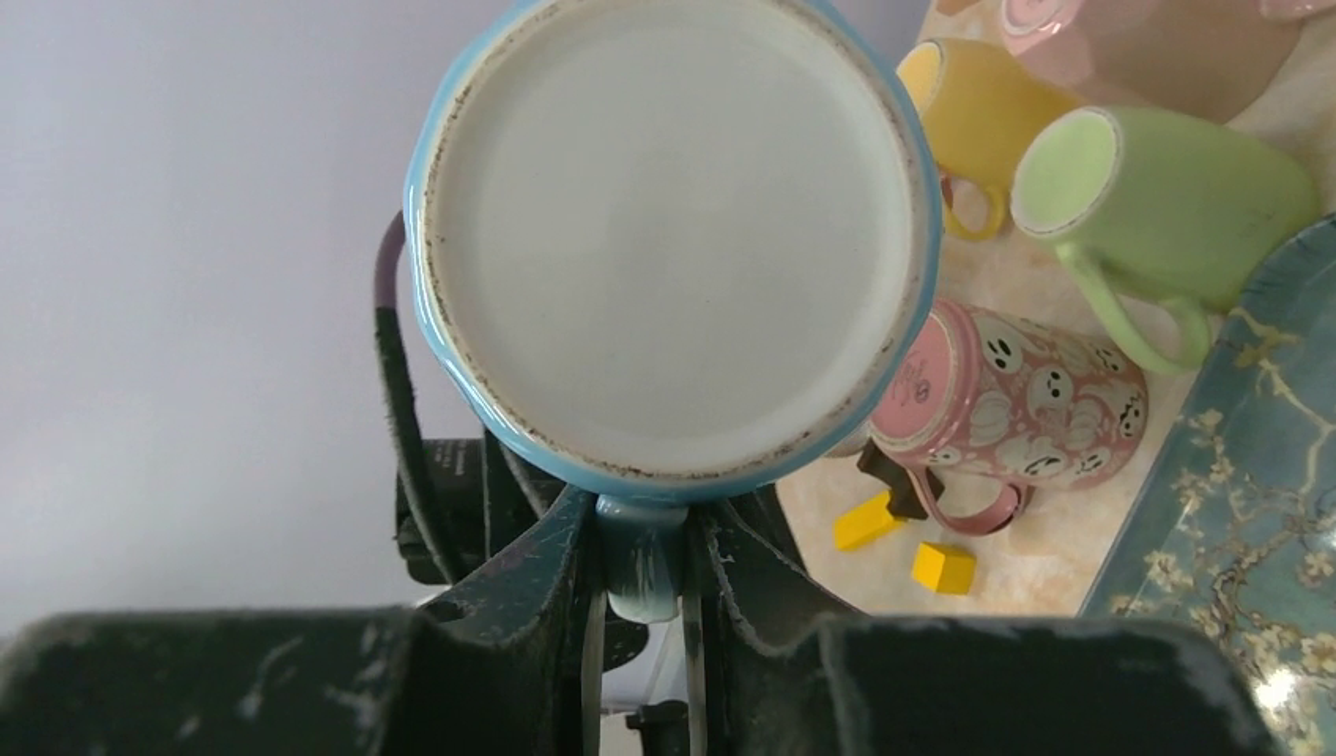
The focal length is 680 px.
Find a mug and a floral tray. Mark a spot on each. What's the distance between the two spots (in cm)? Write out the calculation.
Mug: at (1161, 200), depth ≈ 27.4 cm
Floral tray: at (1221, 558), depth ≈ 29.5 cm
Gap across the image ≈ 15.7 cm
Depth gap = 29.5 − 27.4 = 2.1 cm
Straight-line distance = √(gap across the image² + depth gap²) = √(15.7² + 2.1²) = 15.8 cm
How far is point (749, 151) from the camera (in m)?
0.098
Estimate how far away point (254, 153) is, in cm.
56.4
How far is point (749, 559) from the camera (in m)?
0.091
